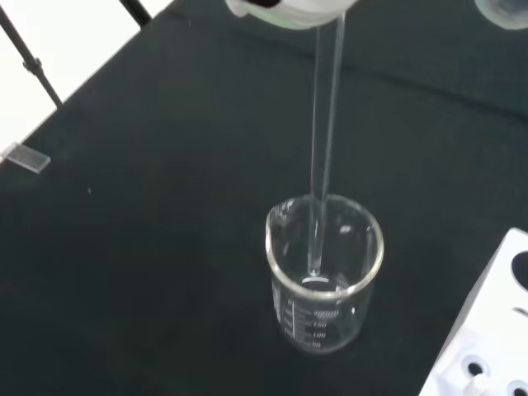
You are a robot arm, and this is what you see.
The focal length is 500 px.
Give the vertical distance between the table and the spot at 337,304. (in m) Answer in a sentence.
It's 0.085m up.

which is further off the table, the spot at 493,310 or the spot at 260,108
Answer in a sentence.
The spot at 493,310 is higher.

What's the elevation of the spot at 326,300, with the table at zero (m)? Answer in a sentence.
It's 0.095m up.

